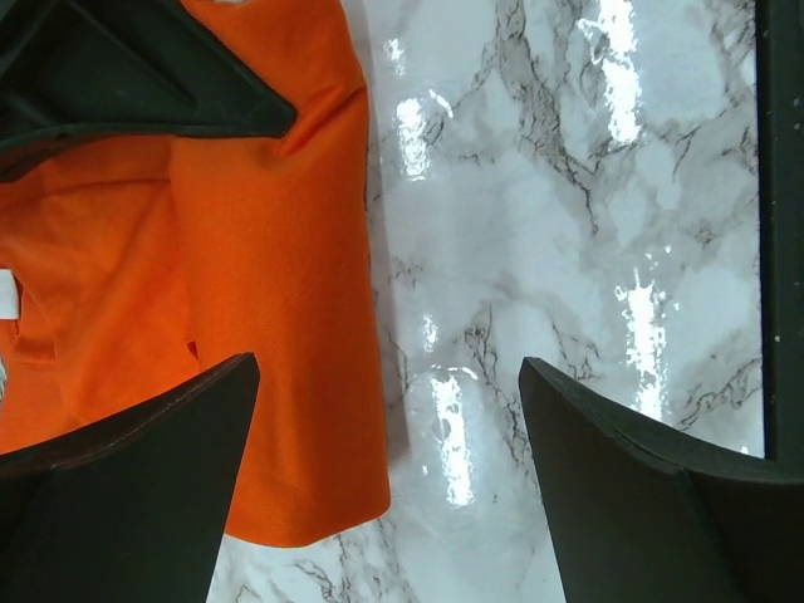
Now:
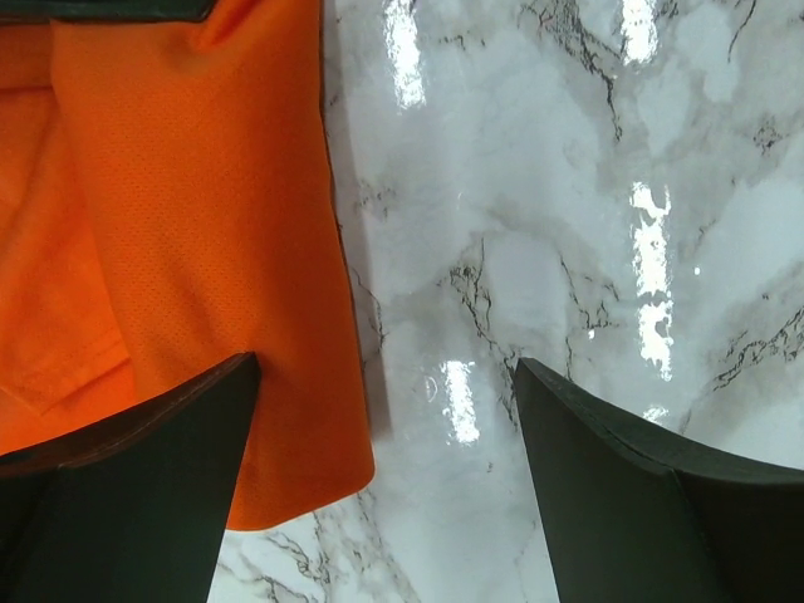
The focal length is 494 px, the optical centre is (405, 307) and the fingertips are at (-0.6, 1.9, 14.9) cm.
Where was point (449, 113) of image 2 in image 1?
[465, 210]
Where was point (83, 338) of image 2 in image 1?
[154, 380]
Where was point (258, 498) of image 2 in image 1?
[289, 516]
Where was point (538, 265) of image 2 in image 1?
[534, 328]
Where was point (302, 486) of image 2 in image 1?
[328, 508]
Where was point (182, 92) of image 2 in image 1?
[265, 186]
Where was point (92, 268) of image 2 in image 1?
[169, 320]
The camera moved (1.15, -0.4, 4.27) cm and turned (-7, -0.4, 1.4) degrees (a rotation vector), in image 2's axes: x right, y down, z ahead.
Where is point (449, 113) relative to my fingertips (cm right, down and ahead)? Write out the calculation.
Match in image 1: (465, 210)
Lens distortion: small
Without the rotation = (465, 210) rotated by (7, 0.4, -1.4) degrees = (467, 144)
Parallax in y = 144 − 113 = 31 px
Pixels from centre = 144 − 307 = -163 px
Depth = (focal length × move down − pixels from centre × move ahead) / parallax = (494 × (-0.4) − (-163) × 4.27) / 31 = (-197.6 − (-696.01)) / 31 = 498.41 / 31 = 16.1 cm
Right of the camera = (x − centre x) × depth / focal length = (449 − 405) × 16.1 / 494 = 1.4 cm
Down from the camera = (y − centre y) × depth / focal length = (113 − 307) × 16.1 / 494 = -6.3 cm
From the fingertips = (right, down, depth) − fingertips = (1.4, -6.3, 16.1) − (-0.6, 1.9, 14.9) = (2.0, -8.2, 1.2) cm
Would closing now pinch that exact spot? no
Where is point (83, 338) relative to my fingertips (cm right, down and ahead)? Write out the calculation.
Match in image 1: (154, 380)
Lens distortion: small
Without the rotation = (154, 380) rotated by (7, 0.4, -1.4) degrees = (162, 325)
Parallax in x = 162 − 83 = 79 px
Pixels from centre = 162 − 405 = -243 px
Depth = (focal length × move right − pixels from centre × move ahead) / parallax = (494 × 1.15 − (-243) × 4.27) / 79 = (568.1 − (-1037.61)) / 79 = 1605.71 / 79 = 20.3 cm
Right of the camera ≈ -13.4 cm
Down from the camera ≈ 1.3 cm
From the fingertips = (right, down, depth) − fingertips = (-13.4, 1.3, 20.3) − (-0.6, 1.9, 14.9) = (-12.8, -0.6, 5.4) cm
Would closing now pinch that exact spot? no
